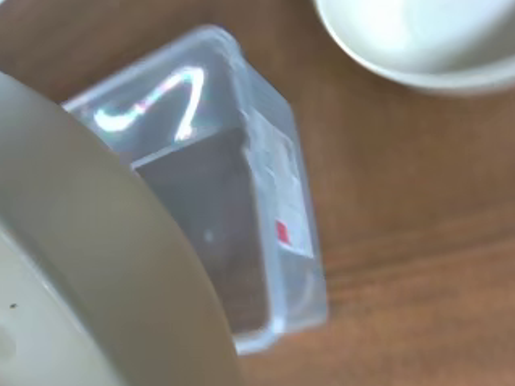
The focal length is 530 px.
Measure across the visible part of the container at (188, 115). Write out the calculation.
True size ≈ 19.6 cm
Edge pixels: (143, 58), (325, 315)
Size in pixels = √((325 − 143)² + (315 − 58)²) = 315 px
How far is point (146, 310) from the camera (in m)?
0.07
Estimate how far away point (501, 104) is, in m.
0.30
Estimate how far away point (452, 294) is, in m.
0.31
